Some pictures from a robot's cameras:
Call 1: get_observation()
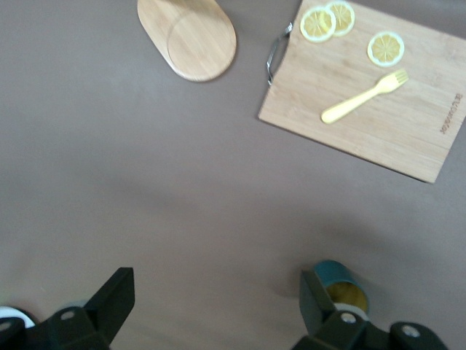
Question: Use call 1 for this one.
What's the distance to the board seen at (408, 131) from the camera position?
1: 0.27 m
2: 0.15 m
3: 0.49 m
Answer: 3

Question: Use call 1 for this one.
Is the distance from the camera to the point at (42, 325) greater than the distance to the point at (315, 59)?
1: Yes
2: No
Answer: 2

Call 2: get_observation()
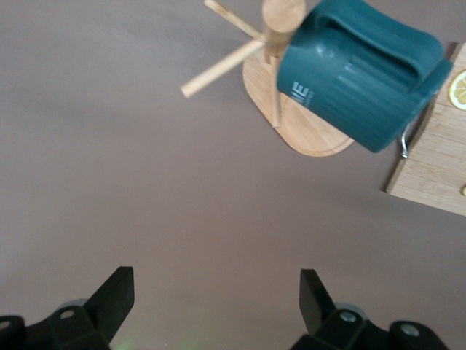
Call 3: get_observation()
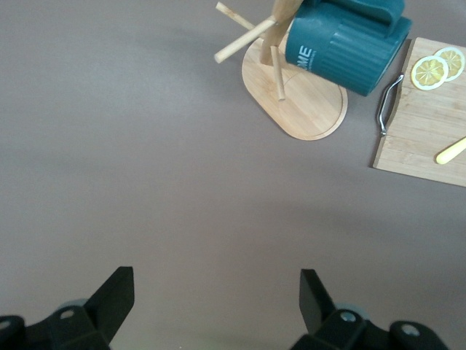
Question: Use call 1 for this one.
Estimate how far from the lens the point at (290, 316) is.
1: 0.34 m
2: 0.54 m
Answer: 2

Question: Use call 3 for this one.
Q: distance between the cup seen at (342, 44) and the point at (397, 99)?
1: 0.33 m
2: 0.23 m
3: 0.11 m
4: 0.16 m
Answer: 1

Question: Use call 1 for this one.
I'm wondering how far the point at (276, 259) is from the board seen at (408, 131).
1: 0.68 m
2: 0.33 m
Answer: 2

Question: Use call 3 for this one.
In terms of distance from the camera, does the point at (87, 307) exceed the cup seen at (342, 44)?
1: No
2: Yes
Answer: 1

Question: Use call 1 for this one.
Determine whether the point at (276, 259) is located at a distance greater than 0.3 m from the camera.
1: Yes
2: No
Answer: 1

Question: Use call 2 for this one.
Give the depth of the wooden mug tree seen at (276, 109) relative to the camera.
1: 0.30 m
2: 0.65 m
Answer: 1

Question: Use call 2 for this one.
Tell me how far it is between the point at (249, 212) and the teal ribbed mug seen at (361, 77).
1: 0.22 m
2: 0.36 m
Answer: 2

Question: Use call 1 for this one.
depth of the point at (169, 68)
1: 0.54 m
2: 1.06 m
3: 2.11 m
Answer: 1

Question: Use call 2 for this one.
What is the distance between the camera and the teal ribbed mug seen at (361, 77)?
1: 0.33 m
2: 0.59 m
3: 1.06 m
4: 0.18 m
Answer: 4

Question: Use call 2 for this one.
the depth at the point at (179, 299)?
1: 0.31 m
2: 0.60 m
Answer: 2

